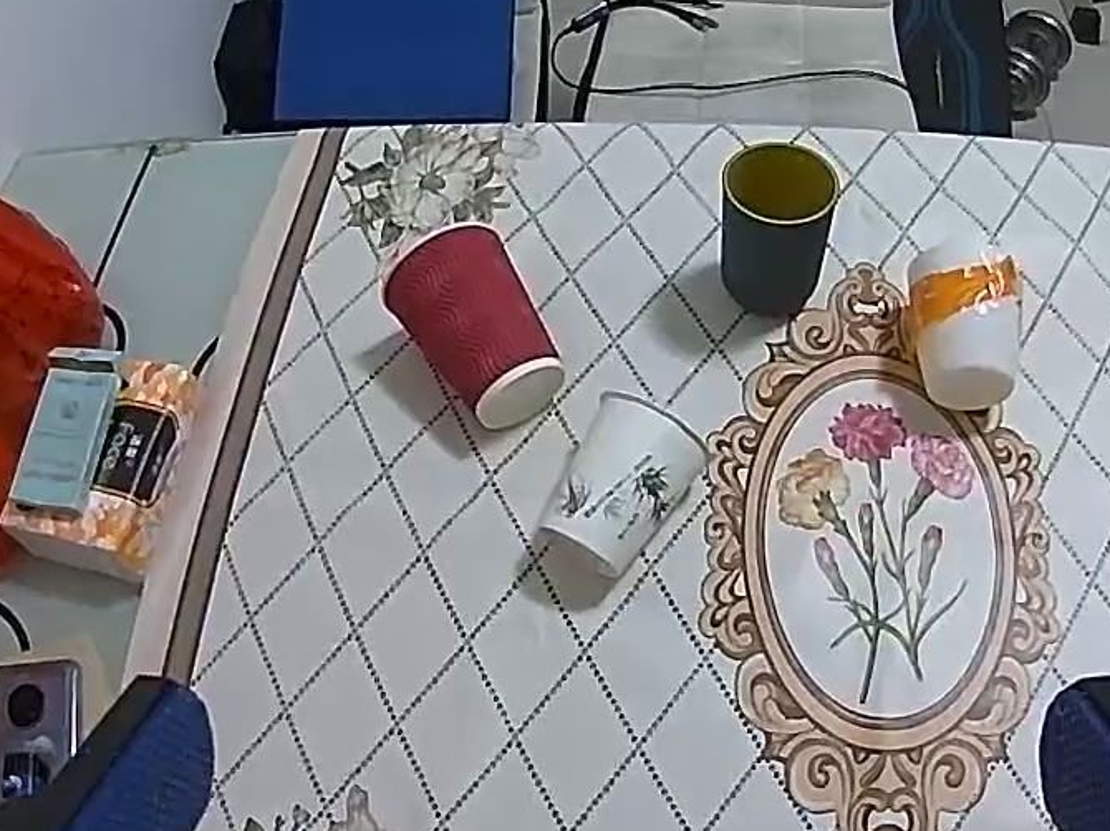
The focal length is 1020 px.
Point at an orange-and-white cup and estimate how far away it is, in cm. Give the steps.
Position in the image: (963, 321)
Edge pixels: (960, 411), (965, 257)
Size in pixels = √((965 - 960)² + (411 - 257)²) = 154 px
Actual size ≈ 9.8 cm
Depth = focal length · actual size / size in pixels = 1020 · 9.8 / 154 = 64.9 cm
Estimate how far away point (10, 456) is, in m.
0.595
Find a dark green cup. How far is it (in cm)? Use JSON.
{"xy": [774, 227], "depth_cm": 60.7}
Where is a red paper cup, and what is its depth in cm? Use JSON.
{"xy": [469, 321], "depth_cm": 61.4}
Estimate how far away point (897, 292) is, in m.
0.703
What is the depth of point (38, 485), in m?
0.563
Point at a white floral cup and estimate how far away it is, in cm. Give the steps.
Position in the image: (622, 484)
Edge pixels: (568, 468), (665, 519)
Size in pixels = √((665 - 568)² + (519 - 468)²) = 110 px
Actual size ≈ 6.1 cm
Depth = focal length · actual size / size in pixels = 1020 · 6.1 / 110 = 56.6 cm
